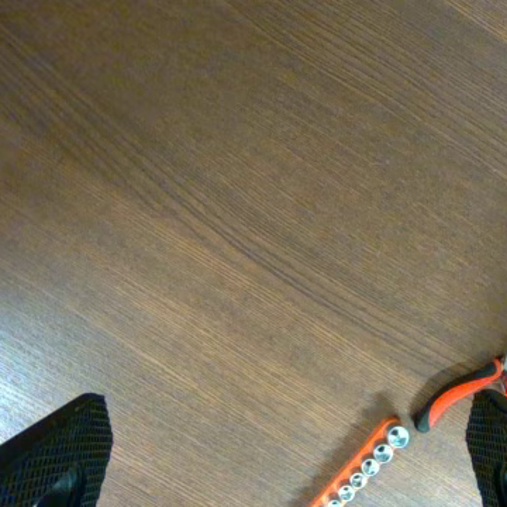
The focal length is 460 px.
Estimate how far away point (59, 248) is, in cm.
36.2
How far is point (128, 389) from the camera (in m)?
0.356
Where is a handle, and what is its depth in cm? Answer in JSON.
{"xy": [447, 393], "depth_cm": 35.2}
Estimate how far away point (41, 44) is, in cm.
37.4
